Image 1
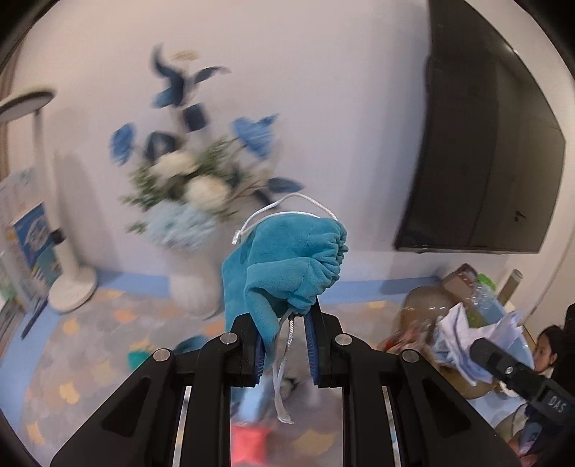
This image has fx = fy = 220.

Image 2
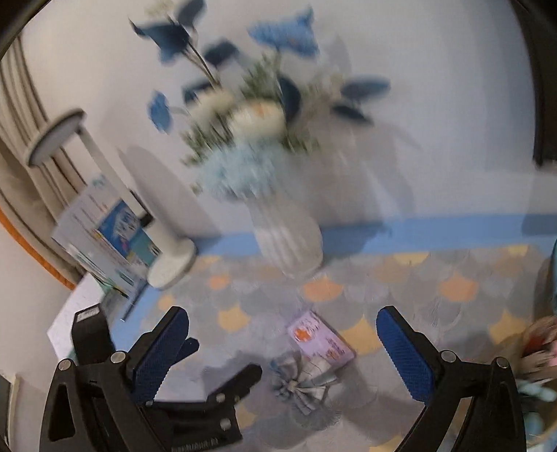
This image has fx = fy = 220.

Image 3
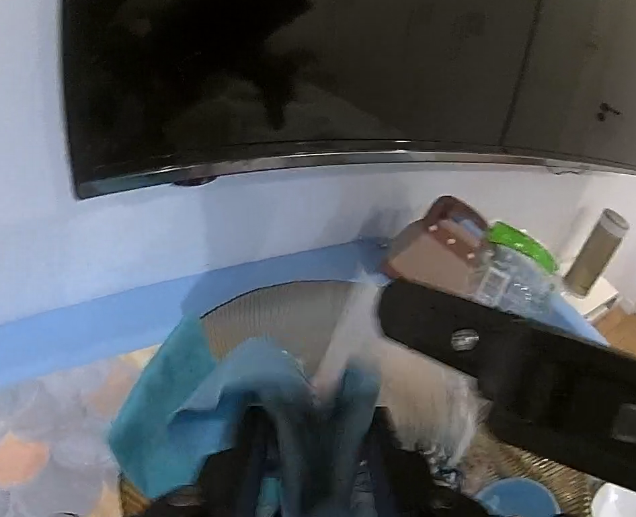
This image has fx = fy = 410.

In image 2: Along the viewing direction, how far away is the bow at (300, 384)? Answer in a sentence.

The bow at (300, 384) has a depth from the camera of 8.1in.

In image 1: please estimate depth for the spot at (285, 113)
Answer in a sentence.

The distance from the camera to the spot at (285, 113) is 12.3in.

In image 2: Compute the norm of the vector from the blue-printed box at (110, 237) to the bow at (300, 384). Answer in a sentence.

The distance separating the blue-printed box at (110, 237) and the bow at (300, 384) is roughly 20.7in.

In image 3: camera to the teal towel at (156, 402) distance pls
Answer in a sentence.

The image puts the teal towel at (156, 402) at a depth of 6.6in.

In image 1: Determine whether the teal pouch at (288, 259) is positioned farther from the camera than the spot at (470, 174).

no

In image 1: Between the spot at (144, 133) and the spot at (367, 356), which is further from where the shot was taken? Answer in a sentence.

Of the spot at (367, 356) and the spot at (144, 133), the camera is farther from the spot at (144, 133).

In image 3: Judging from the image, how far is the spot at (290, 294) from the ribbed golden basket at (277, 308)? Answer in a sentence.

The spot at (290, 294) and the ribbed golden basket at (277, 308) are 0.5in apart.

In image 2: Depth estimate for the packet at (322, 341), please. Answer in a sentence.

The distance between the lens and the packet at (322, 341) is 9.3in.

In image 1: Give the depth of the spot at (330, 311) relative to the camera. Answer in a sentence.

The camera sees the spot at (330, 311) at a depth of 16.5in.

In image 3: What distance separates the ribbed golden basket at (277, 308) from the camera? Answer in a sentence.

The camera sees the ribbed golden basket at (277, 308) at a depth of 10.4in.

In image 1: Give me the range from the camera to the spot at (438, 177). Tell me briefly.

The spot at (438, 177) sits 11.1in from the camera.

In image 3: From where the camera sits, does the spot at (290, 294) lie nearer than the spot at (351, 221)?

yes

